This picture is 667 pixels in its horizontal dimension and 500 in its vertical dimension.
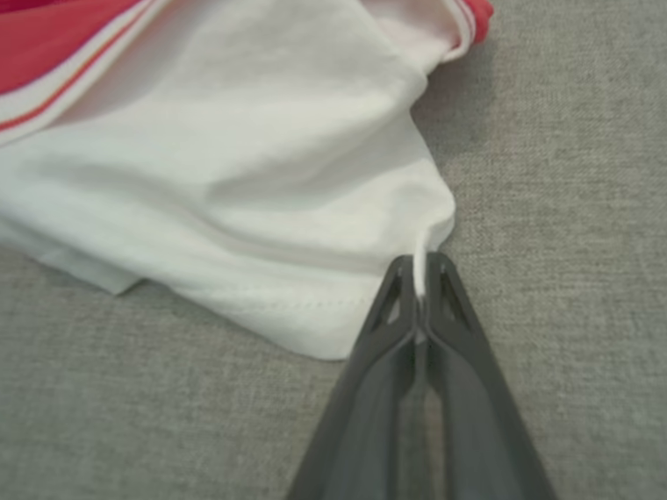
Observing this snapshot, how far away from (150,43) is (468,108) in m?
0.081

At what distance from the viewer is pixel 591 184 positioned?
95mm

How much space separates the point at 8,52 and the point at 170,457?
11.2cm

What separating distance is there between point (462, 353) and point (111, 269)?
0.091 metres

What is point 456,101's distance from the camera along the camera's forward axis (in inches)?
4.71

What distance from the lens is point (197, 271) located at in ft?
0.330

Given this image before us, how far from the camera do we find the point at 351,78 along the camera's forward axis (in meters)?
0.095

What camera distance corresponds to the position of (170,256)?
0.332 ft

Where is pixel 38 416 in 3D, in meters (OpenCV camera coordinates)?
(-0.070, 0.040, 0.115)

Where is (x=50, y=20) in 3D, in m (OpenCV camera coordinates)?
(-0.076, -0.062, 0.124)

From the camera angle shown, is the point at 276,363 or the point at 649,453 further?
the point at 276,363

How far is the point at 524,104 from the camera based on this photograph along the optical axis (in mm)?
112

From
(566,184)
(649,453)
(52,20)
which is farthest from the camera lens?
(52,20)

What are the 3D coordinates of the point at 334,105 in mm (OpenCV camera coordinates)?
(0, -32, 95)

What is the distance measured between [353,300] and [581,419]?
52 mm

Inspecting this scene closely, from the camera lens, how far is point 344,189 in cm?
10.2

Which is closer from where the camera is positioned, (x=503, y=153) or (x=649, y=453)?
(x=649, y=453)

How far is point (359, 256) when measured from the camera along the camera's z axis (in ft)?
0.319

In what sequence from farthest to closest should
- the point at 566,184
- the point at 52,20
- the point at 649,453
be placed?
the point at 52,20 → the point at 566,184 → the point at 649,453

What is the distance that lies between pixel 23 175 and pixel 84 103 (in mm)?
21

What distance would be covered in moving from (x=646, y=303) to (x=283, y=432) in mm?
80

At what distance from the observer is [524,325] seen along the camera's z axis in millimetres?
86

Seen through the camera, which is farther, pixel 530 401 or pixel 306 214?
pixel 306 214
